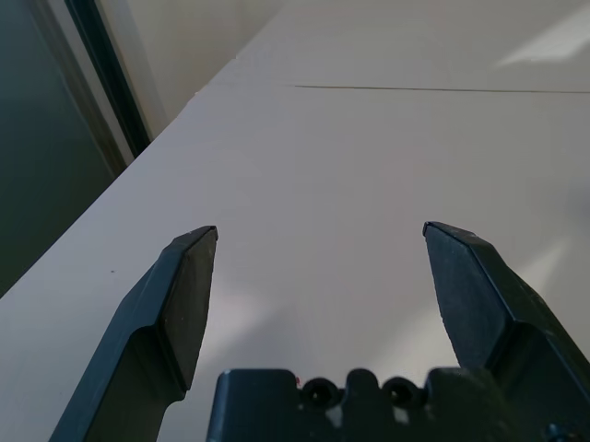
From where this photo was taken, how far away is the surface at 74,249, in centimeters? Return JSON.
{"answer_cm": 28}
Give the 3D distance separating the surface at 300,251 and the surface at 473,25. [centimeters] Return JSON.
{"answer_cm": 52}
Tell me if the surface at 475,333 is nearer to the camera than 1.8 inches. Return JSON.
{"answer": false}
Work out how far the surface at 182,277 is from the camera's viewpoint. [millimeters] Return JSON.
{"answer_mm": 93}
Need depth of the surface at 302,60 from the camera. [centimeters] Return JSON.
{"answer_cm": 51}
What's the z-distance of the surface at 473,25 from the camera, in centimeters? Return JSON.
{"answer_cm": 55}
